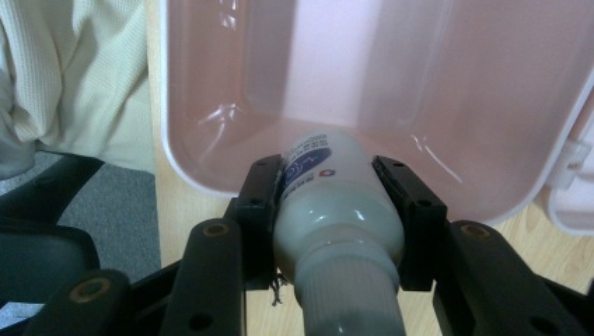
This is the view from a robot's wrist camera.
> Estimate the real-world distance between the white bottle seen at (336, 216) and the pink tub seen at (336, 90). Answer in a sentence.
The white bottle seen at (336, 216) and the pink tub seen at (336, 90) are 18.1 cm apart.
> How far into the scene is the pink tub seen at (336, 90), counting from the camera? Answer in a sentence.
The camera is separated from the pink tub seen at (336, 90) by 23.6 cm.
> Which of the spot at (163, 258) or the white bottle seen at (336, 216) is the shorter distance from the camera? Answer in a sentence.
Comparing the spot at (163, 258) and the white bottle seen at (336, 216), the smaller distance from the camera belongs to the white bottle seen at (336, 216).
